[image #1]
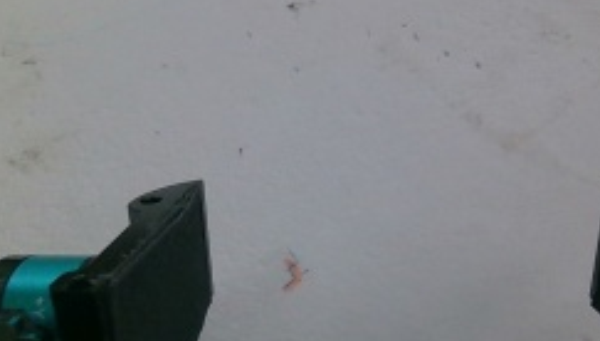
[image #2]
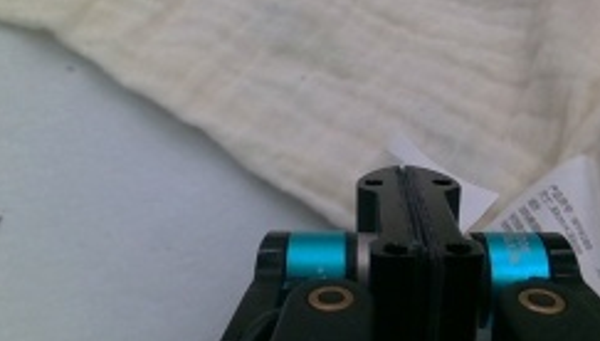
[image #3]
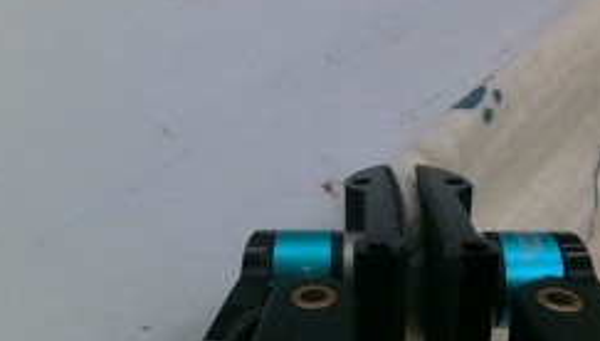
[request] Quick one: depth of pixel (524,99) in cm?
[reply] 13.7 cm.
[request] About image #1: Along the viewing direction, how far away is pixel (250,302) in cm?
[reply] 16.0 cm.
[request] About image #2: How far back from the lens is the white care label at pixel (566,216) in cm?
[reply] 9.4 cm.
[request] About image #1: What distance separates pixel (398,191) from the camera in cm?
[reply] 18.2 cm.
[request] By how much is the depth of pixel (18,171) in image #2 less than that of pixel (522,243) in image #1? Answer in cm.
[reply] 2.4 cm.
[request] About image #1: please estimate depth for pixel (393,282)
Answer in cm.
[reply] 16.0 cm.
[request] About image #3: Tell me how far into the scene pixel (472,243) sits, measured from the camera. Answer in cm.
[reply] 7.9 cm.
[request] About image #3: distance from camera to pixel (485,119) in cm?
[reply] 13.0 cm.
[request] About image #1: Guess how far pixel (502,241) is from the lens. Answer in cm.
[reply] 16.7 cm.
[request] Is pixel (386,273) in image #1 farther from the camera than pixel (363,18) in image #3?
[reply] No.
